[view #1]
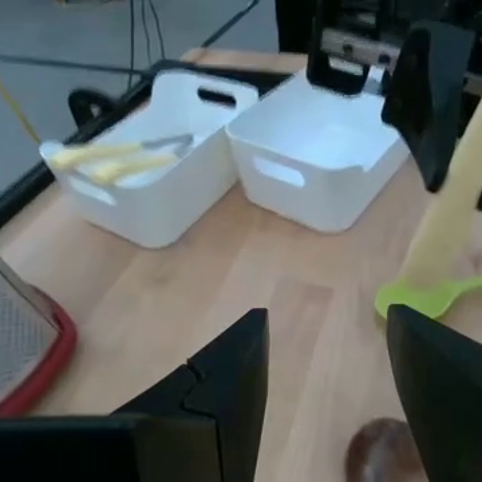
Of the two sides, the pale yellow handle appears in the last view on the left.
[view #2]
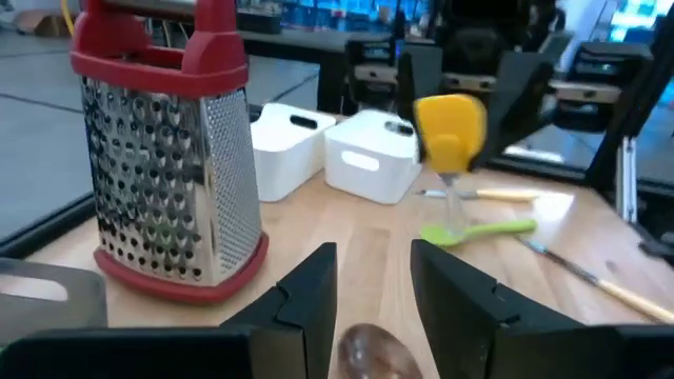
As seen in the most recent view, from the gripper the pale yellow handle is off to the right.
